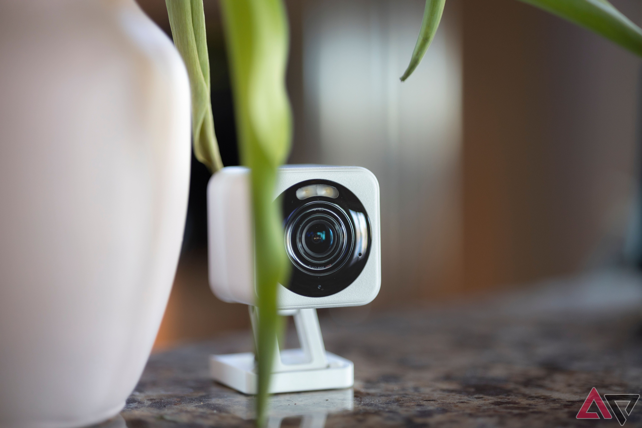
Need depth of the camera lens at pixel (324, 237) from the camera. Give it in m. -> 0.36 m
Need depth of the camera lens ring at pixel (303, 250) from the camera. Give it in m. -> 0.36 m
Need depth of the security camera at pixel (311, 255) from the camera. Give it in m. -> 0.36 m
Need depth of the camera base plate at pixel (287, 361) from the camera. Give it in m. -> 0.40 m
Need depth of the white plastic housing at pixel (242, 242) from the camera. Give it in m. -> 0.35 m
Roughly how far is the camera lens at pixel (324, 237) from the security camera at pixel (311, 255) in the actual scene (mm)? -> 9 mm
